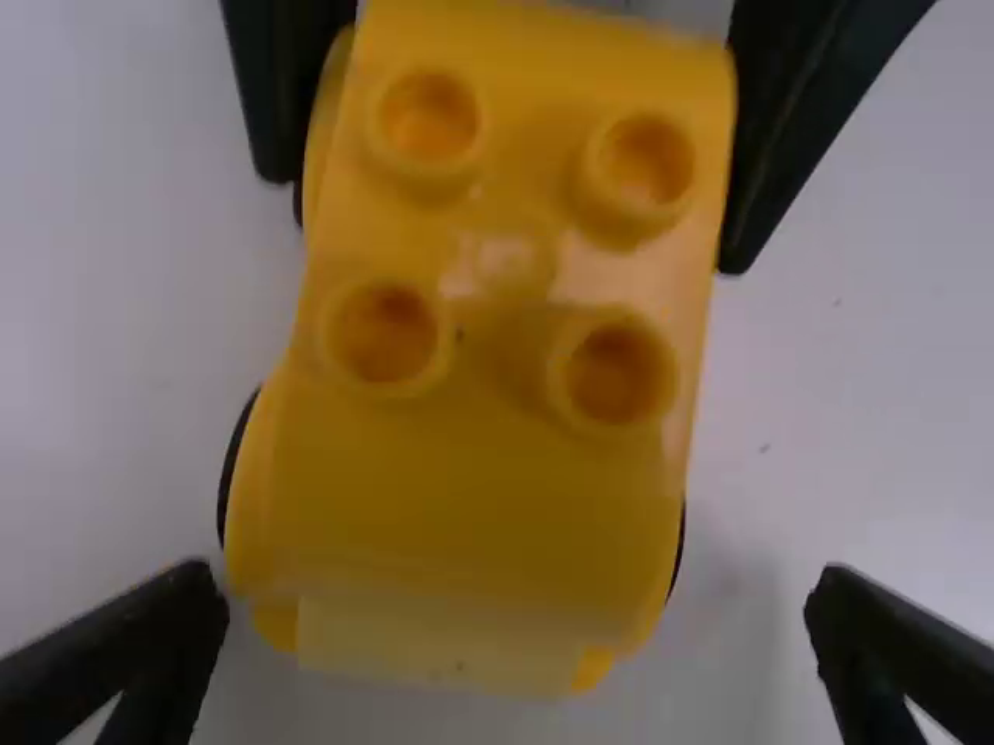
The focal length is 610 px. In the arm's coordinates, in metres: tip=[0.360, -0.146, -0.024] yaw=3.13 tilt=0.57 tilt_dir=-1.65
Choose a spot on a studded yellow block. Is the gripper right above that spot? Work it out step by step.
Studded yellow block: at (460, 472)
Spot straight below the gripper: (513, 598)
Gap right in the picture ~ -0.006 m
Gap up in the picture ~ 0.022 m
Picture right, in the arm's axes = (cos(yaw), sin(yaw)) = (cos(3.13), sin(3.13)) = (-1.000, 0.012)
Picture up, in the arm's axes = (-sin(yaw), cos(yaw)) = (-0.012, -1.000)
Move = gap right * picture right + gap up * picture up = -0.006 * (-1.000, 0.012) + 0.022 * (-0.012, -1.000) = (0.006, -0.022) m
Goal = tip + move = (0.360, -0.146) + (0.006, -0.022) = (0.366, -0.168) m
Length of the move = sqrt(0.006**2 + (-0.022)**2) = 0.023 m
Lined up (within 0.02 m)? 0.023 >= 0.02, so no
